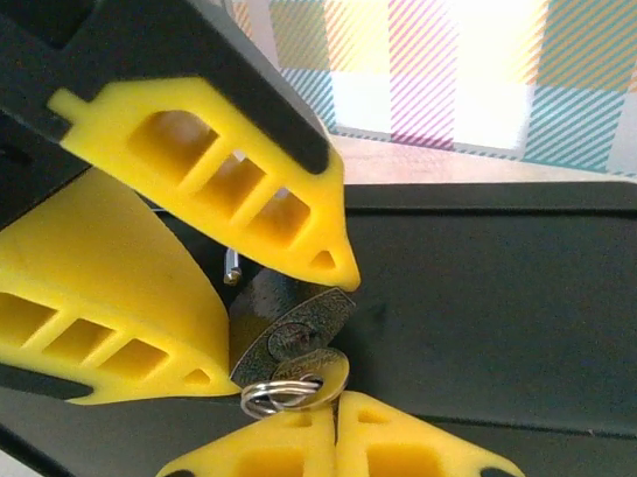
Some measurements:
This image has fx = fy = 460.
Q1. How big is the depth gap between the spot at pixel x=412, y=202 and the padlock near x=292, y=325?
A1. by 2.5 inches

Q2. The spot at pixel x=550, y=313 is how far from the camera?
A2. Roughly 4.7 inches from the viewpoint.

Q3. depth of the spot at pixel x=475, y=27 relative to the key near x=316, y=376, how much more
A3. 16.1 inches, approximately.

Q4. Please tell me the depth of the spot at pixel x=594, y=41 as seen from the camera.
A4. The depth is 17.6 inches.

